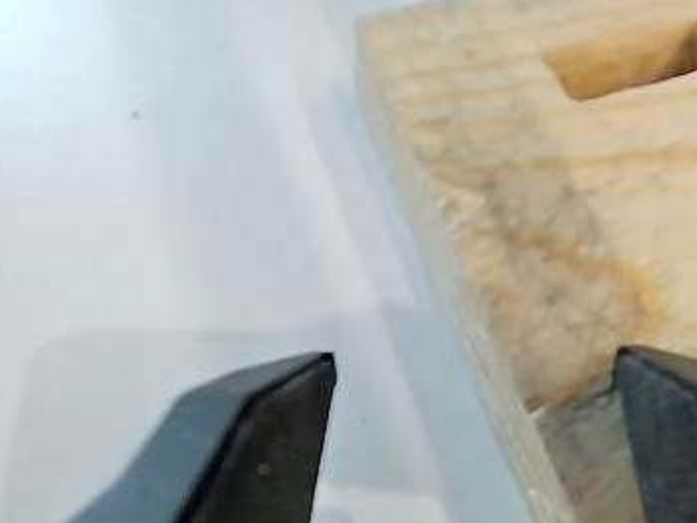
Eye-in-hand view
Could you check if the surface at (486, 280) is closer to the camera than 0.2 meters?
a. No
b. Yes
b

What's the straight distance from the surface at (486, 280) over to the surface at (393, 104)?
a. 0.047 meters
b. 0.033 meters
a

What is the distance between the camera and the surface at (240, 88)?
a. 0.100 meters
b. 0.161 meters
b

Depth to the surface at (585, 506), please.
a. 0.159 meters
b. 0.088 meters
b

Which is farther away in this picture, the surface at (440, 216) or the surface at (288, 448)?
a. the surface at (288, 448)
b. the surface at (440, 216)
b

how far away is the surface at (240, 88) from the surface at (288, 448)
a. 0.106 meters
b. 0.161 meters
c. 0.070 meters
a

